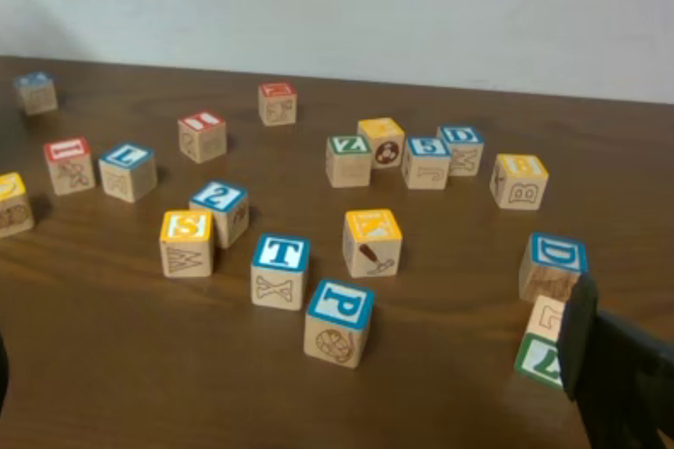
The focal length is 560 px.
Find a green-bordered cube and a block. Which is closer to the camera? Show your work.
Green-bordered cube: pixel (347, 147), depth ≈ 42.2 cm
Block: pixel (340, 309), depth ≈ 28.1 cm
Depths: 28.1 < 42.2
Closer to the camera: block
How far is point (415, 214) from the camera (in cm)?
40.8
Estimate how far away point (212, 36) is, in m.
0.611
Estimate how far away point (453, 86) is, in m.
0.599
